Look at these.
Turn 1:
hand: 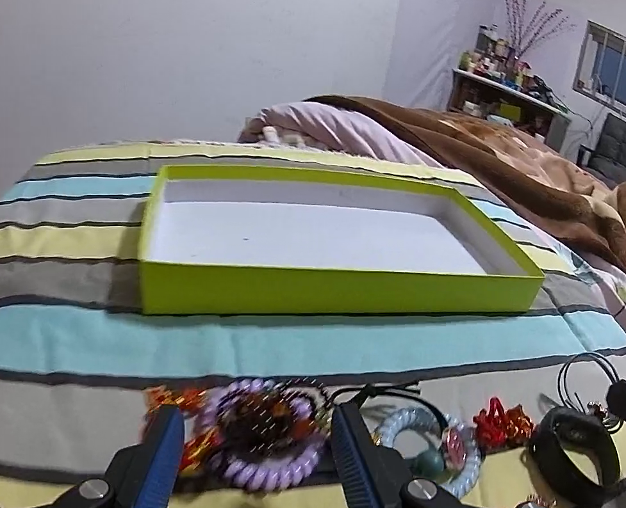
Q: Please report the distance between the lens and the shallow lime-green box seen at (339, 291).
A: approx. 218 mm
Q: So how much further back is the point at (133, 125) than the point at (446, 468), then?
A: approx. 1044 mm
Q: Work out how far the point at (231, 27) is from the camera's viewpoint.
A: approx. 1233 mm
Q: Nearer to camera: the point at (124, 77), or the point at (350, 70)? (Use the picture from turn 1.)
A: the point at (124, 77)
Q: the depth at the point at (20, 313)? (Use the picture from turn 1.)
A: approx. 175 mm
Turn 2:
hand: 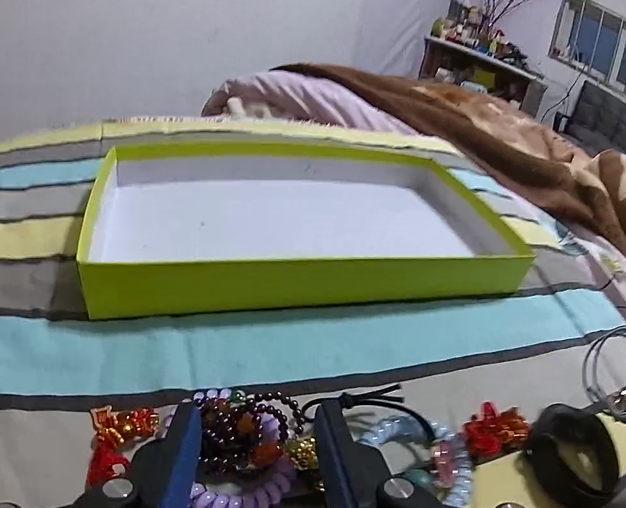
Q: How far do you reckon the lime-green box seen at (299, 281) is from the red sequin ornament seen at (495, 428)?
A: approx. 116 mm
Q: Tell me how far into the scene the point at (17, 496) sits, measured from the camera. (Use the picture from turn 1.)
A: approx. 97 mm
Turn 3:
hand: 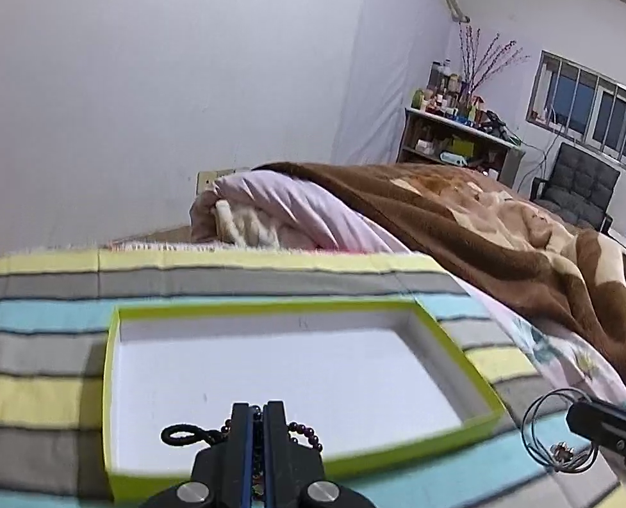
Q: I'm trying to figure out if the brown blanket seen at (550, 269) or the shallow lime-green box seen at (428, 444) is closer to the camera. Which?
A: the shallow lime-green box
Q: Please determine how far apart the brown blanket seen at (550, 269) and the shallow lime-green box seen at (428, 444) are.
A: approx. 676 mm
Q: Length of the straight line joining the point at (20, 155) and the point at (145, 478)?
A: approx. 1163 mm
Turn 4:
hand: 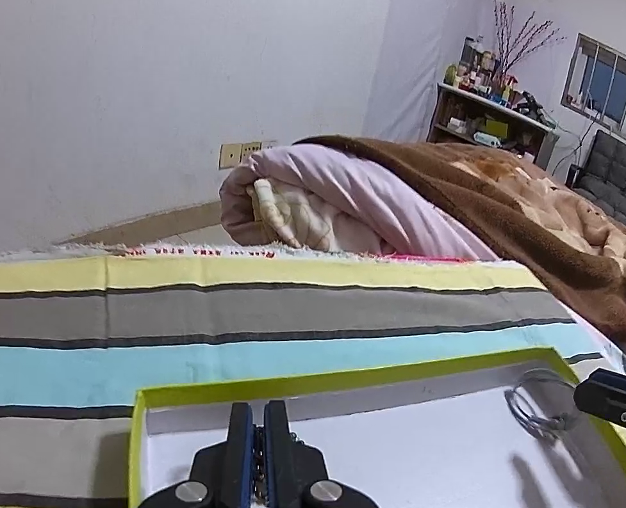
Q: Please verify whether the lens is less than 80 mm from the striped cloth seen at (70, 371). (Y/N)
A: N
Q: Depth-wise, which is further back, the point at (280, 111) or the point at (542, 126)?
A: the point at (542, 126)
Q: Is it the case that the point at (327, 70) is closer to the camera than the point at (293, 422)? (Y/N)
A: N
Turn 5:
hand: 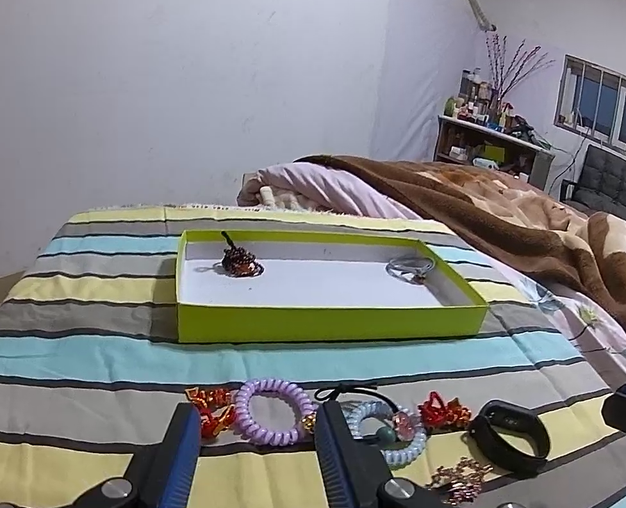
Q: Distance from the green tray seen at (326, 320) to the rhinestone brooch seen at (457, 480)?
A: approx. 153 mm
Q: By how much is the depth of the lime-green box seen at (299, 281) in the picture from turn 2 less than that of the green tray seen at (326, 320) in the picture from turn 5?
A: 110 mm
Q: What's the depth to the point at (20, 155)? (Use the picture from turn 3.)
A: approx. 914 mm
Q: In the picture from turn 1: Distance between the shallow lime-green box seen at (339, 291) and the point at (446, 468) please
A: approx. 110 mm
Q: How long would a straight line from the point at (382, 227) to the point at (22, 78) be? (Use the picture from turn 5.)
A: approx. 1146 mm
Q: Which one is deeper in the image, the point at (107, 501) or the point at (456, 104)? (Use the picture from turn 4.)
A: the point at (456, 104)
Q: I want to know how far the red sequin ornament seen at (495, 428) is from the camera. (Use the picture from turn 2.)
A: approx. 150 mm
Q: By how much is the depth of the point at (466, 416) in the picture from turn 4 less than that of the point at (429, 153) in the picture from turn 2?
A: 255 mm
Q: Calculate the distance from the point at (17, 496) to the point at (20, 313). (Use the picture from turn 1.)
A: approx. 112 mm
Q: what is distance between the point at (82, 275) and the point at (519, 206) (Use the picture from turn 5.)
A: approx. 1236 mm
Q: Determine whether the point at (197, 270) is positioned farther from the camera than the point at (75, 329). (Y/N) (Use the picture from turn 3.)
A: Y
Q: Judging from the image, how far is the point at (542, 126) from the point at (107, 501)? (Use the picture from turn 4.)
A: approx. 2363 mm
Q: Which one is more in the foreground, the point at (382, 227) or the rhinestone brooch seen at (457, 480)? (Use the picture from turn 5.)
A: the rhinestone brooch seen at (457, 480)
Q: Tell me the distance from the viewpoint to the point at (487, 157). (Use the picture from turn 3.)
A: approx. 2340 mm
